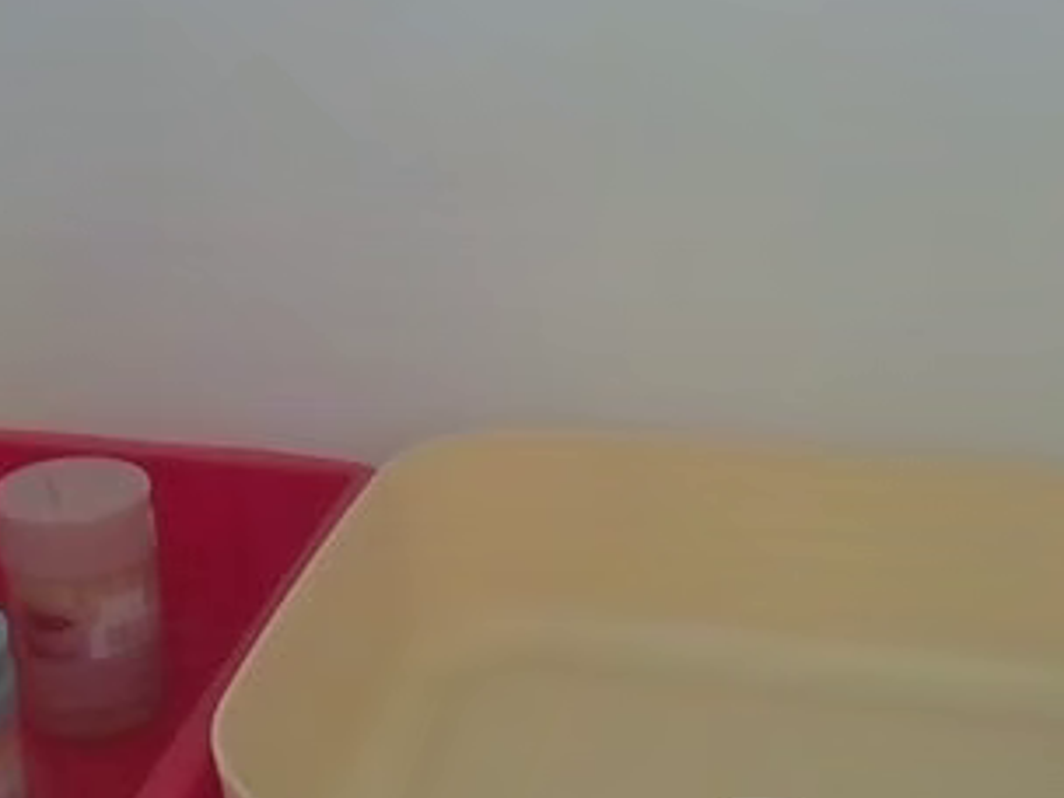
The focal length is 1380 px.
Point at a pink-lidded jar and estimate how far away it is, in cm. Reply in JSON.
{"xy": [78, 547], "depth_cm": 39.5}
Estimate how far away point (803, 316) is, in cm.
44.3
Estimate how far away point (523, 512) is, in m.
0.456
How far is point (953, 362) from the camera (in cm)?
43.3
